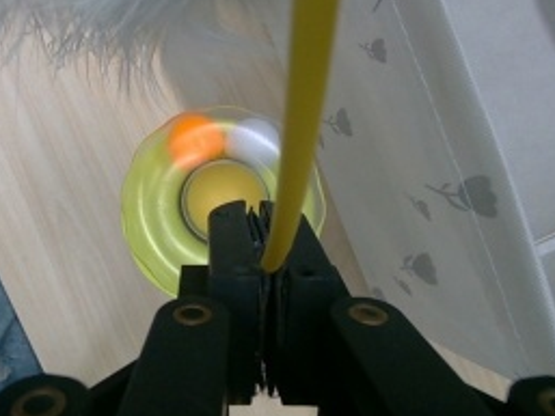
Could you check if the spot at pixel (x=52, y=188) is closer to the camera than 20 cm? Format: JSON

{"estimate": false}

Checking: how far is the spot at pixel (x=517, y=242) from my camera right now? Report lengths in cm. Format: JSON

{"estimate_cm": 19.6}

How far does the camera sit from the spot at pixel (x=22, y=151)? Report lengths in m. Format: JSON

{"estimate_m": 0.333}

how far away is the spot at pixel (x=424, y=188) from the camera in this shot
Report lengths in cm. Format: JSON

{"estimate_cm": 23.7}

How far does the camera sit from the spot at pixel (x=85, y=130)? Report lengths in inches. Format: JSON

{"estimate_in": 13.5}

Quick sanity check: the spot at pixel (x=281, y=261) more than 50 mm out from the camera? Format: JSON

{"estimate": true}

